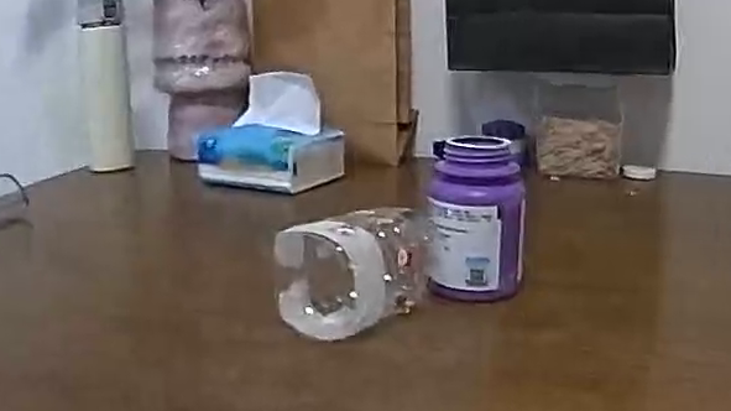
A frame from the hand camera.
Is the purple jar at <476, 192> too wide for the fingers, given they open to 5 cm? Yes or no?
Yes
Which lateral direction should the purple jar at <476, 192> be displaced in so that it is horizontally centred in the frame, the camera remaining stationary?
Left
